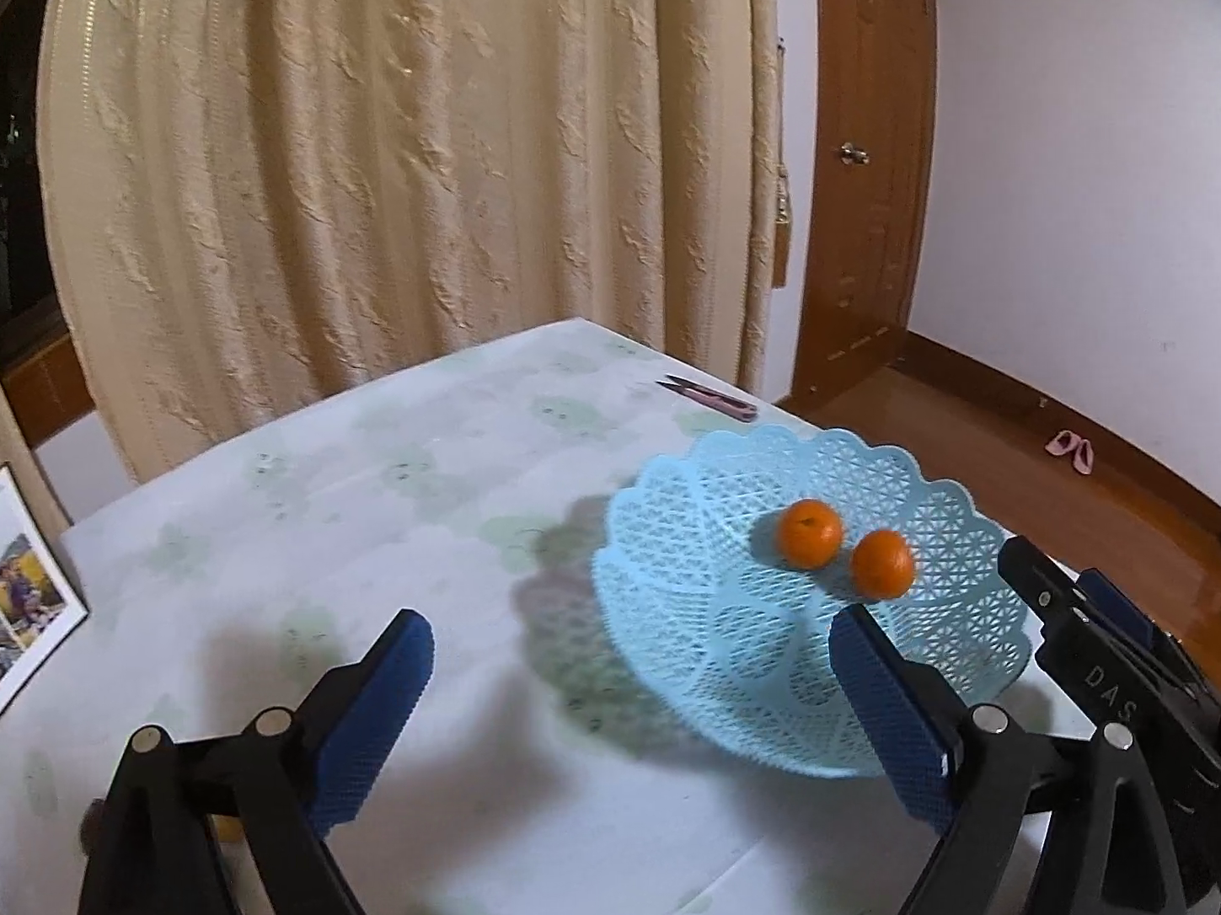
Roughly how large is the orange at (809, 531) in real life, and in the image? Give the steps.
True span ≈ 3.8 cm
Edges: (809, 499), (809, 569)
Span in the image = 569 − 499 = 70 px
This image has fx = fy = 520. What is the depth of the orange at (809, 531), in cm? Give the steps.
Distance = focal length × true span / span in the image = 520 × 3.8 / 70 = 28.2 cm
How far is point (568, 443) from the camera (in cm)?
39.2
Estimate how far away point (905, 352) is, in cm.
219.4
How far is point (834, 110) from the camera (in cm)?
114.3
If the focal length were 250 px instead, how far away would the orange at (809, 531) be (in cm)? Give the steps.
Distance = focal length × true span / span in the image = 250 × 3.8 / 70 = 13.6 cm
